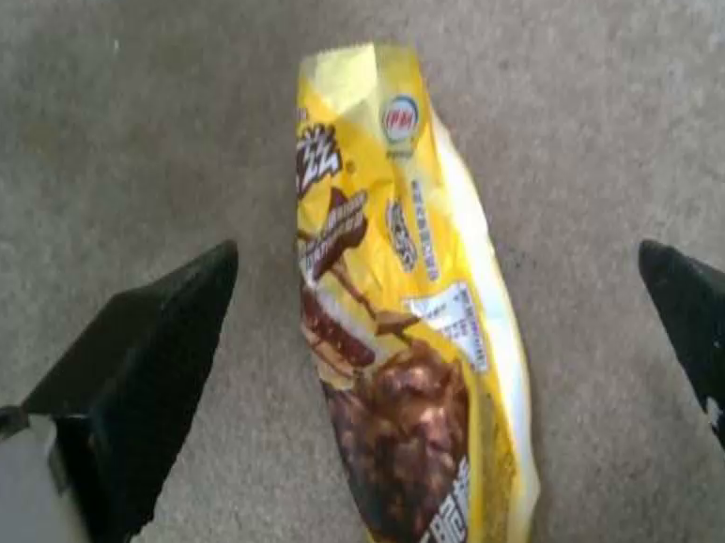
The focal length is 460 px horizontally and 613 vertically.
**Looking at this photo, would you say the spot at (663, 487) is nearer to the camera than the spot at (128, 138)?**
yes

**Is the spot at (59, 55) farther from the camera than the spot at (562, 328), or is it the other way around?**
spot at (59, 55)

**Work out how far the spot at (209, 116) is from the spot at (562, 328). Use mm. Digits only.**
182

